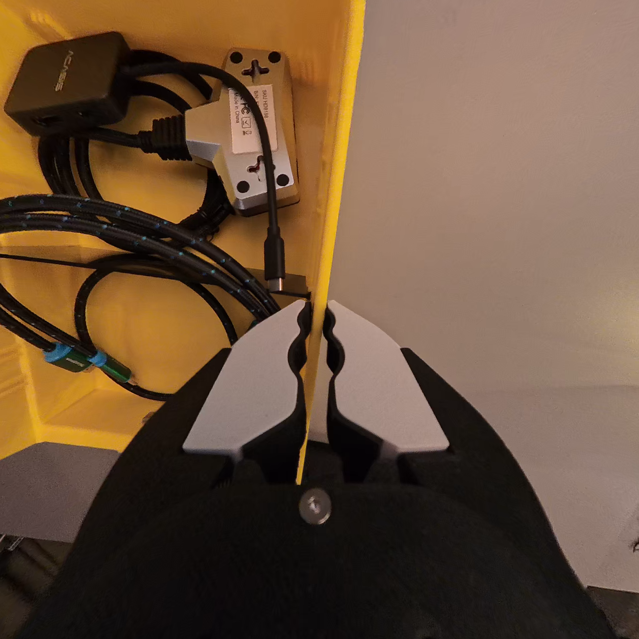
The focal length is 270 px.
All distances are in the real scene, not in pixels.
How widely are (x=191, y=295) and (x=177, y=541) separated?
198 millimetres

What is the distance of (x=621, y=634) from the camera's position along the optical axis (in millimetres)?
1428

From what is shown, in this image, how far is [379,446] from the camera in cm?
6.5

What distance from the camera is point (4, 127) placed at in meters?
0.158

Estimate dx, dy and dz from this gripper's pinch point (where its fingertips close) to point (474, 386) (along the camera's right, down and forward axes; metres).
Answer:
(0.141, 0.067, 0.097)

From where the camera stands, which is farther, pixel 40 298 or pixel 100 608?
pixel 40 298

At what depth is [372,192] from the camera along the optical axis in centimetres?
20.0

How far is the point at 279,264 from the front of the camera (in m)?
0.143

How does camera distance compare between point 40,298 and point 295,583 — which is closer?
point 295,583

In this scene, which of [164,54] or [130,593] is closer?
[130,593]

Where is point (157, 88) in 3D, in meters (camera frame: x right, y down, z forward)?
(-0.100, -0.143, 0.166)

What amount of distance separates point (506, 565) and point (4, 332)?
0.265 metres

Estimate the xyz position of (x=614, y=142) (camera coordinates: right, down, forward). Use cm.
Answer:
(20.5, -12.3, 18.6)

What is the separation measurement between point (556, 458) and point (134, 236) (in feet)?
1.261

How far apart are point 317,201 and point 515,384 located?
0.232 m

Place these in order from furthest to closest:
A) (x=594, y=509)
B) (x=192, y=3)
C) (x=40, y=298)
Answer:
(x=594, y=509) → (x=40, y=298) → (x=192, y=3)

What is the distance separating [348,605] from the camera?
0.039m

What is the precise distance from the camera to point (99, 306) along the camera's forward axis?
22.0cm

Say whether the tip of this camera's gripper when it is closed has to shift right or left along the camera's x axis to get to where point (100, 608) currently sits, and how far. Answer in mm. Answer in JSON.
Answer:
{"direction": "left", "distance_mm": 31}

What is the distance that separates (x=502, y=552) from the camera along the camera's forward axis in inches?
1.75

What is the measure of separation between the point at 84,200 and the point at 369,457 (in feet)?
0.494

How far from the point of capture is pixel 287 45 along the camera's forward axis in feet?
0.492

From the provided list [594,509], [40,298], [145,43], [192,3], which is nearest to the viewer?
[192,3]

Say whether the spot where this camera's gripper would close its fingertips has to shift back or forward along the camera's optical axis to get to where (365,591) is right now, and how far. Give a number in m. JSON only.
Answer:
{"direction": "back", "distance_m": 0.105}

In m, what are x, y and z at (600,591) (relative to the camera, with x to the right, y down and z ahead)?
(1.489, 1.442, 1.419)

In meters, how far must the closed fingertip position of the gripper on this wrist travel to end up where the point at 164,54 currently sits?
0.181

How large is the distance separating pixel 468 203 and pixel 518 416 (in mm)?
197
